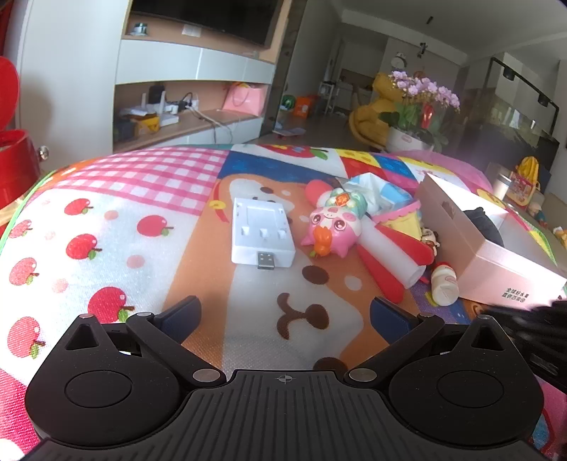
Pixel (319, 449) lies at roughly 1.5 inches from the camera.
Pixel (271, 46) lies at roughly 75.9 inches from the camera.
Pixel (344, 340) lies at roughly 6.3 inches from the camera.
Pixel (490, 232) lies at roughly 9.1 inches from the camera.
Pixel (338, 197) lies at roughly 9.3 inches from the camera.
